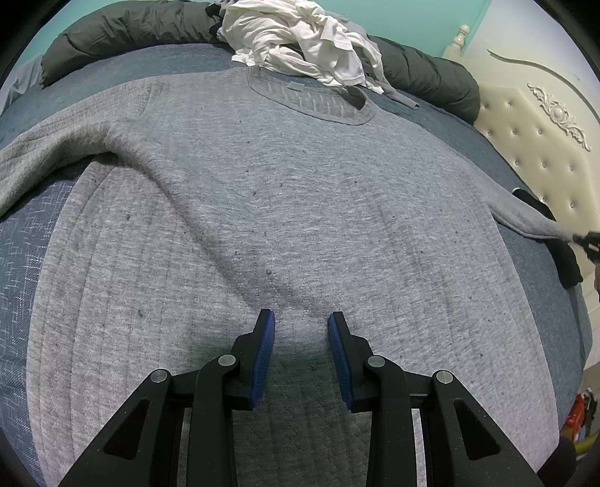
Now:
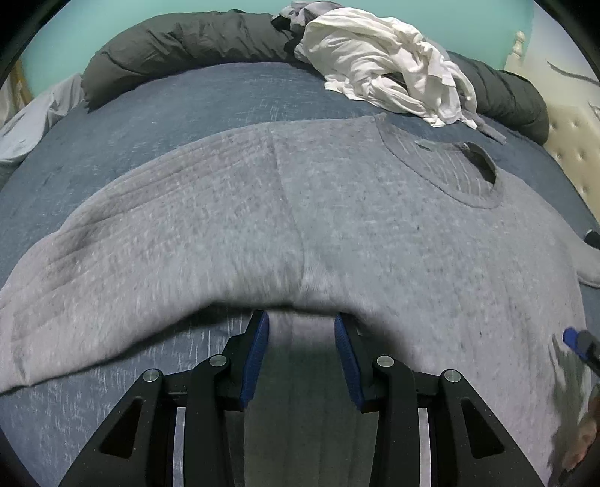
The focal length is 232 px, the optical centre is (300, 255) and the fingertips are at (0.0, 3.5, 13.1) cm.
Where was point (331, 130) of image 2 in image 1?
[204, 78]
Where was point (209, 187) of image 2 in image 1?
[100, 114]
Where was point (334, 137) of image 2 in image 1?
[204, 82]
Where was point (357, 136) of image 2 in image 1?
[225, 81]
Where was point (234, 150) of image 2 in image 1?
[125, 93]
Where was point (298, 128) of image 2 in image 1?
[177, 78]
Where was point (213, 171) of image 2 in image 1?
[108, 106]
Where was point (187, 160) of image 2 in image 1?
[94, 102]
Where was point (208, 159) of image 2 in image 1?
[107, 100]
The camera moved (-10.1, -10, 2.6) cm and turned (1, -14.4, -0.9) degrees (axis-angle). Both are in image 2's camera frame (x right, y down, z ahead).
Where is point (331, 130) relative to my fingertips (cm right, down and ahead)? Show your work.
In image 1: (204, 78)
Lens distortion: too large to triangulate
Estimated depth ≈ 22.7 cm
Right of the camera ≈ 3.3 cm
Down from the camera ≈ -13.7 cm
Offset = (right, down, depth) - fingertips = (3.3, -13.7, 22.7) - (0.0, 3.5, 13.1) = (3.3, -17.2, 9.6) cm
Between the fingers? no
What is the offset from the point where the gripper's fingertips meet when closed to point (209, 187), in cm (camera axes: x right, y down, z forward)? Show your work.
In image 1: (100, 114)
Lens distortion: too large to triangulate
Estimated depth ≈ 16.9 cm
Right of the camera ≈ -7.3 cm
Down from the camera ≈ -5.4 cm
Offset = (right, down, depth) - fingertips = (-7.3, -5.4, 16.9) - (0.0, 3.5, 13.1) = (-7.3, -8.9, 3.8) cm
Between the fingers? no
